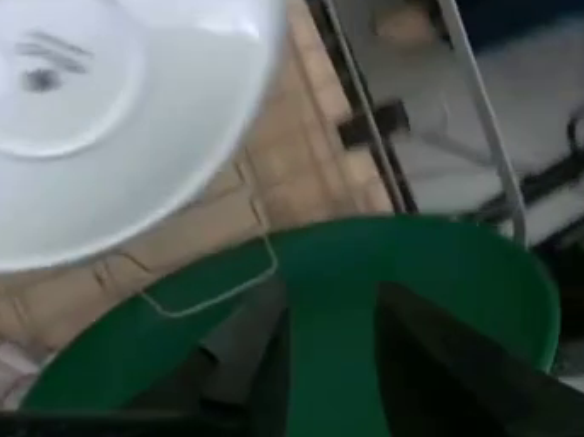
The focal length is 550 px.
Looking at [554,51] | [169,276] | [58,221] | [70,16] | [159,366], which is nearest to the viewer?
[70,16]

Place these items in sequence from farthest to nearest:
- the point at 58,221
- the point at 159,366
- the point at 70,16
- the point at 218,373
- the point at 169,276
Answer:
the point at 169,276 > the point at 159,366 > the point at 58,221 > the point at 70,16 > the point at 218,373

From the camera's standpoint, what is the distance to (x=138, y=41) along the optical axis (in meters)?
0.176

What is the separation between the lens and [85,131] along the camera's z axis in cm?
18.5

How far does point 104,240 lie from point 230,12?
89 millimetres

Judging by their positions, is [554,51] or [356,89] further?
[554,51]

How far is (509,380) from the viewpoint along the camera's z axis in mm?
67

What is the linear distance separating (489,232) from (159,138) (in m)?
0.178

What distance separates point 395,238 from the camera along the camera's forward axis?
335mm

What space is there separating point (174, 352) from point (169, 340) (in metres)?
0.013

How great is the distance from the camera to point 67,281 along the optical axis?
37.1 cm

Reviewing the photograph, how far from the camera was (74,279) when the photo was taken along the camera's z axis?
37.3cm

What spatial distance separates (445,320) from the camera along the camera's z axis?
0.283 feet

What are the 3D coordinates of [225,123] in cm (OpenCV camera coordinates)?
(-2.3, -3.3, 18.7)

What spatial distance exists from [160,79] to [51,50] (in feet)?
0.116

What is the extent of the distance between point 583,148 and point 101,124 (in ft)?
1.367

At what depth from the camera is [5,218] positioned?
18.3 centimetres

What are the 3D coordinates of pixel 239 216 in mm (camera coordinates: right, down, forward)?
(-40, -1, 405)

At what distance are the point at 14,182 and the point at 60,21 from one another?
2.23 inches

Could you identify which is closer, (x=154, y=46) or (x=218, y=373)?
(x=218, y=373)

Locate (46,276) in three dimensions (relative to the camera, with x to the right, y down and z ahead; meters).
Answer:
(-0.167, 0.040, 0.366)

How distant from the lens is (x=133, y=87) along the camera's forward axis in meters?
0.183

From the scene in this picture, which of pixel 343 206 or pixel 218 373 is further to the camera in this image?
pixel 343 206
